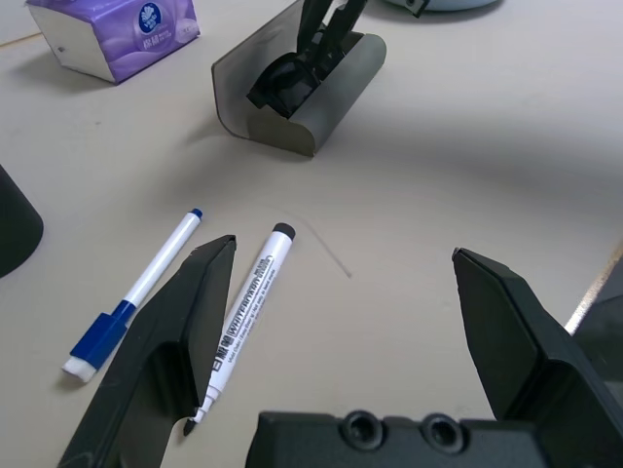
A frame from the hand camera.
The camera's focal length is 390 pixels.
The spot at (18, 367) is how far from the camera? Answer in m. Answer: Its depth is about 0.208 m.
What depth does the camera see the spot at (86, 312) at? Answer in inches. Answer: Roughly 8.9 in.
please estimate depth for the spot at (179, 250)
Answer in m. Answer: It's roughly 0.251 m from the lens.
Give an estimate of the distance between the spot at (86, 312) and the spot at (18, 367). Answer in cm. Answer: Roughly 4.1 cm in a straight line.
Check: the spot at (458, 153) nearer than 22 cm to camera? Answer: no
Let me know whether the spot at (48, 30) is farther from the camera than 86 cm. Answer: no
